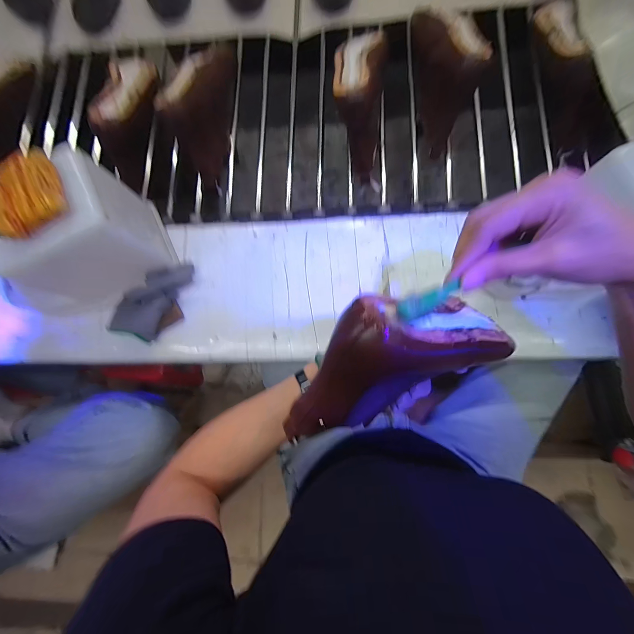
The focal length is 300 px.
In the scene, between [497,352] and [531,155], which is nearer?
[497,352]

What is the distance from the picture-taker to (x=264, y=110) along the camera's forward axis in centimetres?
59.4

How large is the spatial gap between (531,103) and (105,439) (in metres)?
0.98

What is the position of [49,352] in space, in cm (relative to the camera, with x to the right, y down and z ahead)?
(-45.1, 6.1, 49.7)

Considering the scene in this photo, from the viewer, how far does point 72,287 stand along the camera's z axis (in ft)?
1.45

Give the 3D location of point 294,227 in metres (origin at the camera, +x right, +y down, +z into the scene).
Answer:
(-0.037, -0.151, 0.499)

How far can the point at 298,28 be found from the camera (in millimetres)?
618

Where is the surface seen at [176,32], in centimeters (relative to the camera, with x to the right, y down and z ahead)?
(-30.3, -61.1, 63.4)

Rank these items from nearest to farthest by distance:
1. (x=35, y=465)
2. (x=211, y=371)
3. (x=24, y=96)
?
(x=35, y=465)
(x=24, y=96)
(x=211, y=371)

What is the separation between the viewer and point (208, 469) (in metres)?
0.29

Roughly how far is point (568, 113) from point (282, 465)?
0.79m

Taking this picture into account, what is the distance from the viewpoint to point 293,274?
487mm

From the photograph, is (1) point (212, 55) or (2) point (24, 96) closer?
(1) point (212, 55)

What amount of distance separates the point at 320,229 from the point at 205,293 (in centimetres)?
21.9

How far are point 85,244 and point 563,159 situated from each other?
2.554 ft

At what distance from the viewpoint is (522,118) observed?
54.0 centimetres

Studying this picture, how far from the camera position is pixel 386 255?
47.8 cm

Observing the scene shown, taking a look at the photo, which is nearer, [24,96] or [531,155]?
[531,155]

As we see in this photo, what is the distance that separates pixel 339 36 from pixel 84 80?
558 millimetres

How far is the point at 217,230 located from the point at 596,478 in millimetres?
1483

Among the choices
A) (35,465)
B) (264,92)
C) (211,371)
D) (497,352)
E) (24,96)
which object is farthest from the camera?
(211,371)

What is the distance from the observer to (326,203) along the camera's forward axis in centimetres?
72.1

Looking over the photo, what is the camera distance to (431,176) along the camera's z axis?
68.5 cm
